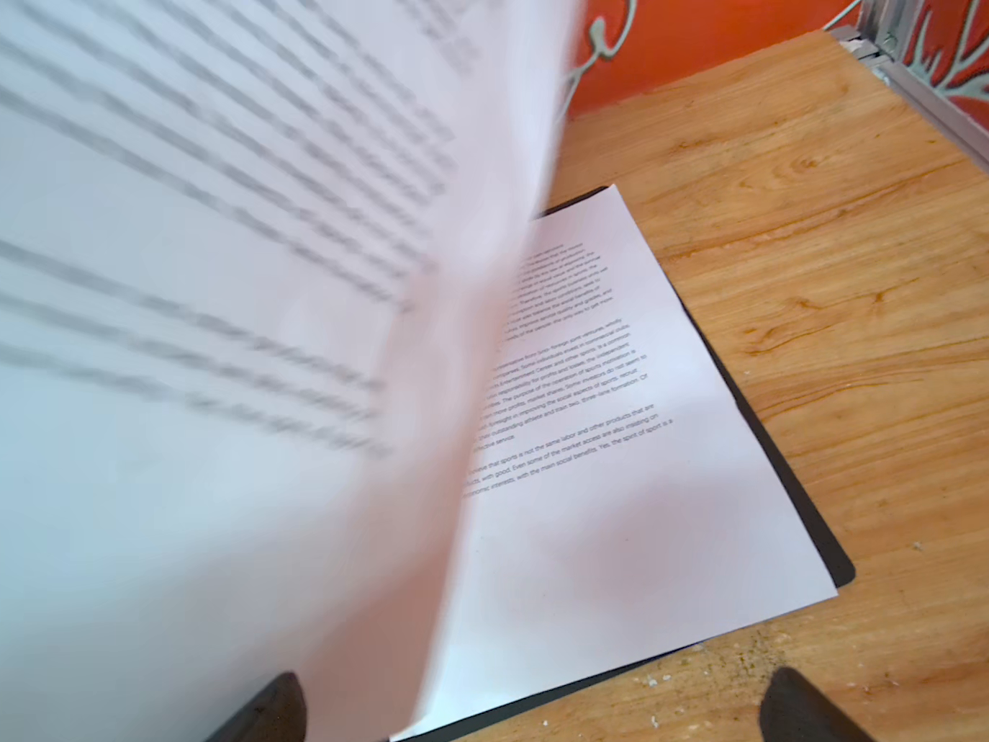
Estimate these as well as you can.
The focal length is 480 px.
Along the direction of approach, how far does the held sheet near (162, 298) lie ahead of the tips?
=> 0.9 inches.
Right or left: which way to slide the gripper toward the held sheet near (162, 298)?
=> Should be left.
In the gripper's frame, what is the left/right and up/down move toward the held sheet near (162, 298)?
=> You'd move 2.5 inches to the left and 2.6 inches up.
